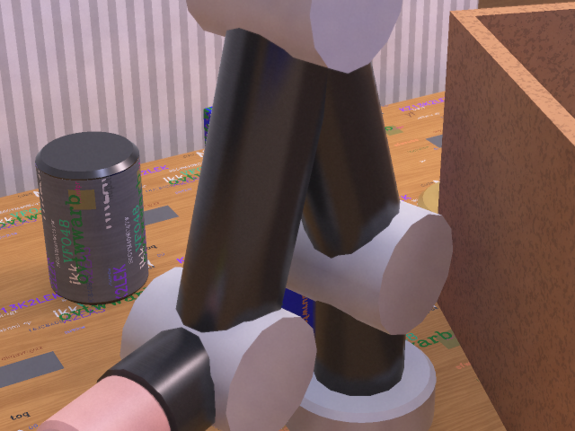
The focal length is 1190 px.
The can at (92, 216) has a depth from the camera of eighty-four centimetres.
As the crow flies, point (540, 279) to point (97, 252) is thirty-three centimetres.
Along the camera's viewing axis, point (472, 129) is seventy-six centimetres out.
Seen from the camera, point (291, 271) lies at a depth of seventy centimetres.
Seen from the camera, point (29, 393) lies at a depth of seventy-eight centimetres.
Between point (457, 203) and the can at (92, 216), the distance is twenty-five centimetres.
